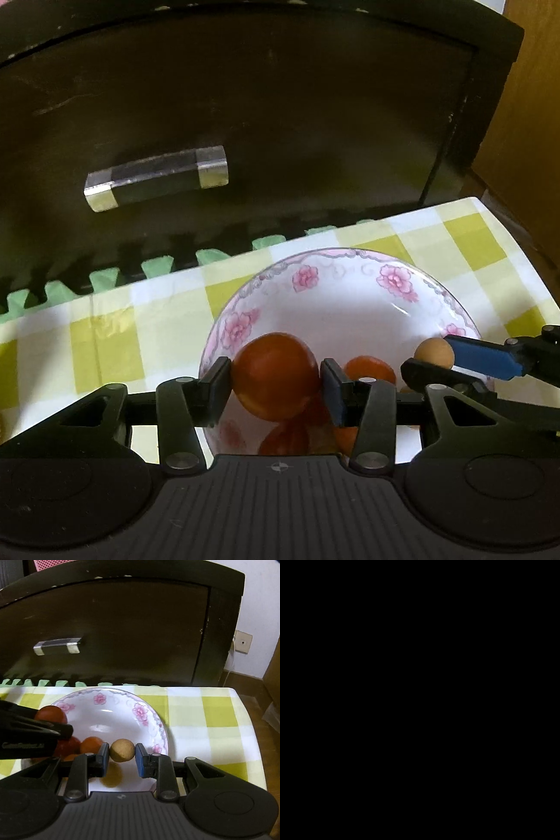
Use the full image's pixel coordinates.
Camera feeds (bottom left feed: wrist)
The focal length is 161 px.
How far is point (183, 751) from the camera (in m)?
0.193
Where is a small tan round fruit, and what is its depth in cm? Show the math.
Position in the image: (122, 750)
Opposite edges: (122, 738), (122, 762)
Size in pixels = 762 − 738 = 24 px
Actual size ≈ 2.1 cm
Distance = focal length × actual size / size in pixels = 161 × 2.1 / 24 = 14.1 cm
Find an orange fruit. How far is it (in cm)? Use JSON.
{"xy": [91, 744], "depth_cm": 17.6}
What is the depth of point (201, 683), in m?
0.245
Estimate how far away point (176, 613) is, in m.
0.175
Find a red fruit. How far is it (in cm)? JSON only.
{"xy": [52, 714], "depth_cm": 16.3}
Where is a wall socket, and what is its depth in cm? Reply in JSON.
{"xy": [244, 642], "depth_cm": 47.8}
